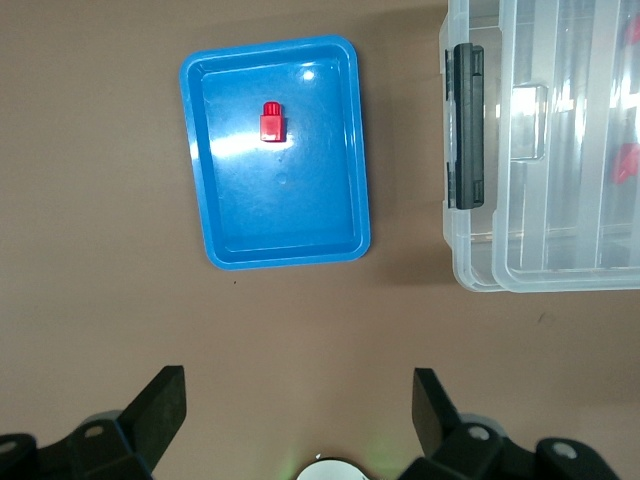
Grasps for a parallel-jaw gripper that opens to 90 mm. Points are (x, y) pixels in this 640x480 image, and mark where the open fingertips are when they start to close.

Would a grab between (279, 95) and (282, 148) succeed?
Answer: Yes

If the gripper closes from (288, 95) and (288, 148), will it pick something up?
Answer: No

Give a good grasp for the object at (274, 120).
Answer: [[257, 122], [291, 122]]

